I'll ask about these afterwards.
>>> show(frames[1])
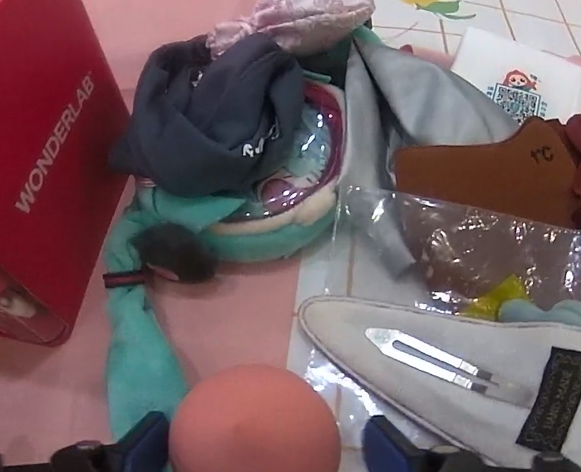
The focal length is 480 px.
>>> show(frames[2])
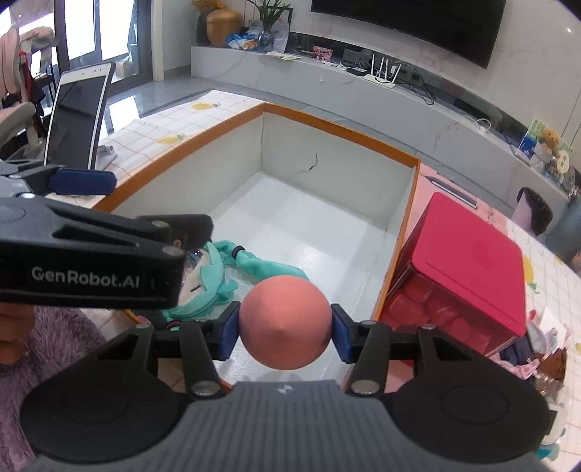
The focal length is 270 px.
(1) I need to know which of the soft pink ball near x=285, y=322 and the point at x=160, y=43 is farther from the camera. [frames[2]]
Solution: the point at x=160, y=43
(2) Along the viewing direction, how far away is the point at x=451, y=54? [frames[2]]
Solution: 111.9 cm
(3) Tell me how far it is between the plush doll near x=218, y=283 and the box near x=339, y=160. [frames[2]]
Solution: 20.7 cm
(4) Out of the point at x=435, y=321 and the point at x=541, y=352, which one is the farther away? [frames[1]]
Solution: the point at x=435, y=321
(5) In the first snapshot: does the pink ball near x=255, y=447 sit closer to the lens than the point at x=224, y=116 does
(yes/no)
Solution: yes
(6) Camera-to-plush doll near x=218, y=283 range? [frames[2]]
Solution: 23.0 cm
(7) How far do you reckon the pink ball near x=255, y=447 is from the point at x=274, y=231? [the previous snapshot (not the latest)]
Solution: 8.9 cm
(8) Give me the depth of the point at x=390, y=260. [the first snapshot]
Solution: 17.8 cm
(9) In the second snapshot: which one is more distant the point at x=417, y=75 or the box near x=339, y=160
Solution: the point at x=417, y=75
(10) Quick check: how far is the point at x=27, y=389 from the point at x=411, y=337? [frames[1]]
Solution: 15.3 cm
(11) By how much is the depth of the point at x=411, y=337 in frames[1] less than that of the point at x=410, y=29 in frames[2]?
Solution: 94.5 cm
